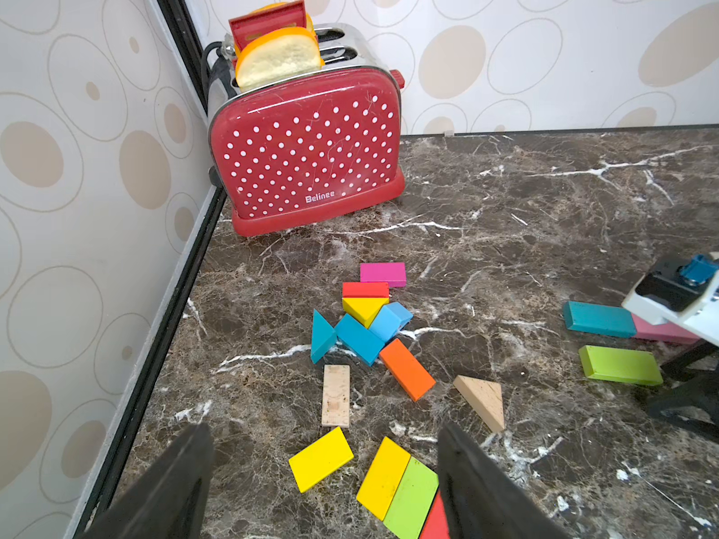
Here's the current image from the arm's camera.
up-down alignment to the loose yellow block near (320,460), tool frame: down 21 centimetres
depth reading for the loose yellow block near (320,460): 30 centimetres
